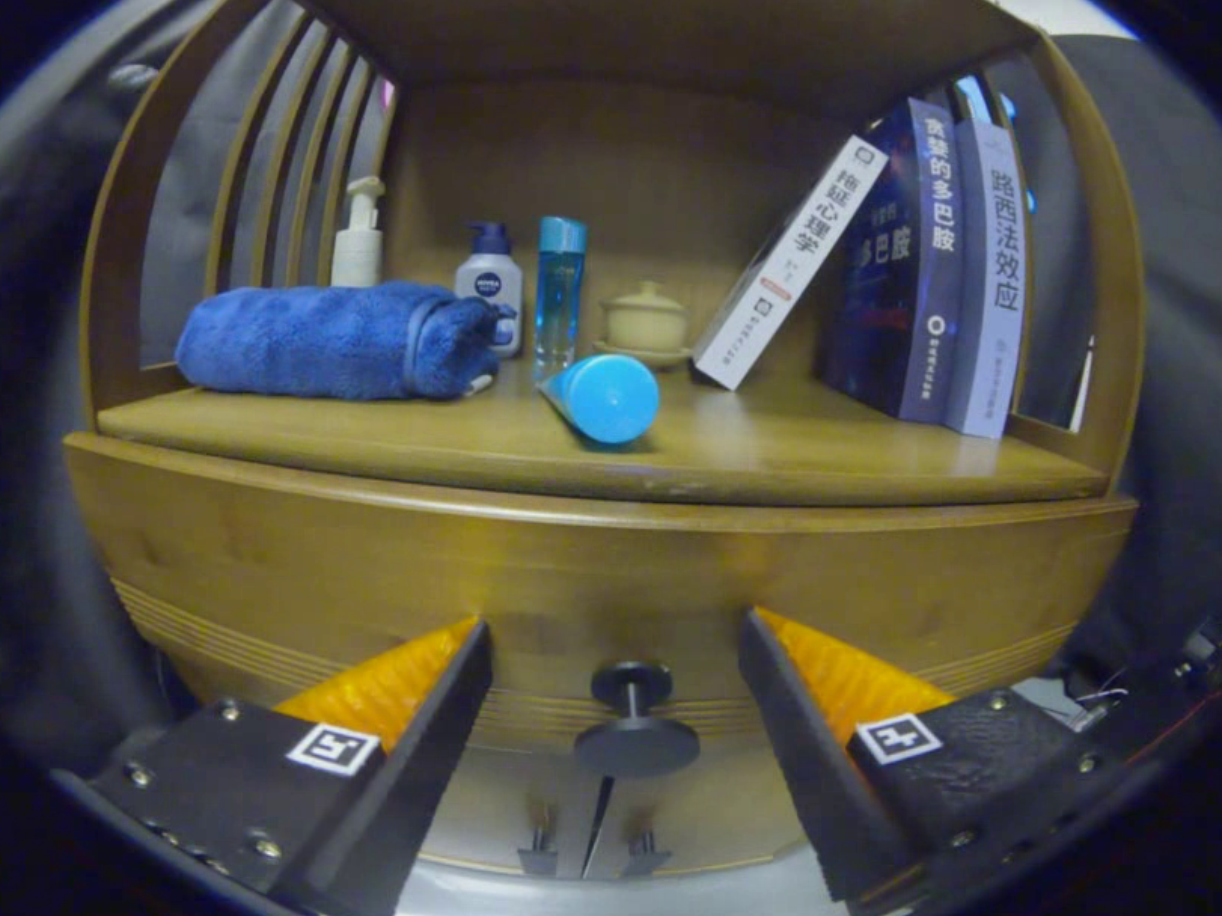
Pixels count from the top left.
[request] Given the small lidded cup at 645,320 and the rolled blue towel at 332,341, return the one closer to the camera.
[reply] the rolled blue towel
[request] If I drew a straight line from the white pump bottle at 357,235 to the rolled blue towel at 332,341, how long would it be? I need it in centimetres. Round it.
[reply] approximately 25 cm
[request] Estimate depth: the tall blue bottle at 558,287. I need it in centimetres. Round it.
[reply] approximately 40 cm
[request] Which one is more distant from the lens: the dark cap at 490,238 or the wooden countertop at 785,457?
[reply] the dark cap
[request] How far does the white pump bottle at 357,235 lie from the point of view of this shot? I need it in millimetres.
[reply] approximately 361 mm
